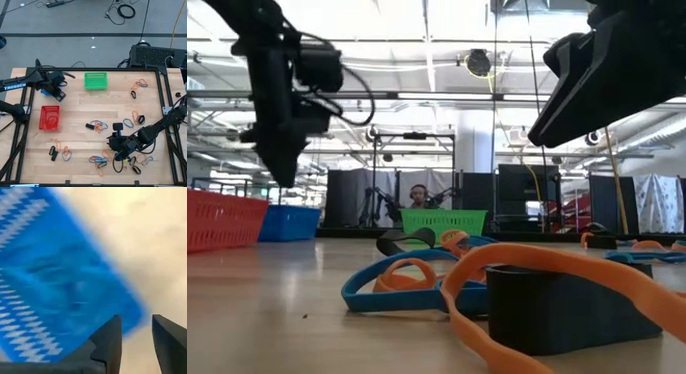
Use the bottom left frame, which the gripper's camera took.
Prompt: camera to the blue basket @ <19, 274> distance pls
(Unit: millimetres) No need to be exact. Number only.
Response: 199

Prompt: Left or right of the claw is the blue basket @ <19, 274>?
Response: left

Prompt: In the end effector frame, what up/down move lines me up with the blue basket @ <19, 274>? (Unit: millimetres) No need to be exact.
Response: up by 7

